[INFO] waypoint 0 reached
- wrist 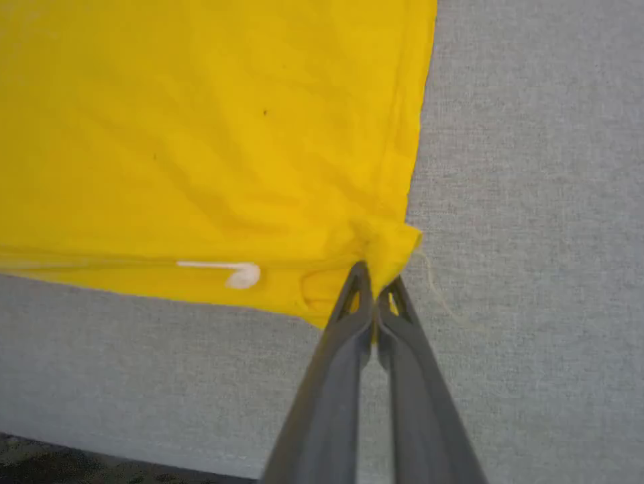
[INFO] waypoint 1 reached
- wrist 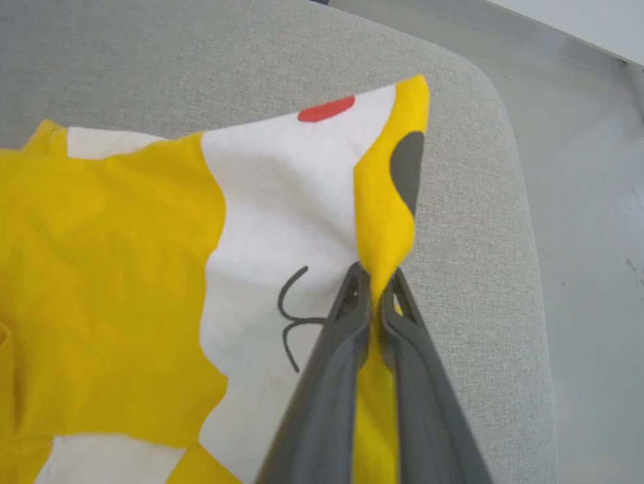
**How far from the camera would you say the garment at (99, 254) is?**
About 6.6 inches

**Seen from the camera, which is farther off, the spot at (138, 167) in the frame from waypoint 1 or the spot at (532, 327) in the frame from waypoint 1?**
The spot at (532, 327) in the frame from waypoint 1

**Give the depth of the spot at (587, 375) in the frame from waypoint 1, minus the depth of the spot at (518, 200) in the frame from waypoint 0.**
19.6 inches

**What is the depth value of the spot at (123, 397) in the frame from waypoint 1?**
About 6.4 inches

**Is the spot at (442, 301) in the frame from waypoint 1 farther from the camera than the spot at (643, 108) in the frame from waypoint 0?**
Yep

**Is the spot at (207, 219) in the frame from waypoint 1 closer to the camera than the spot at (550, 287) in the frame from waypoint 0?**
Nope

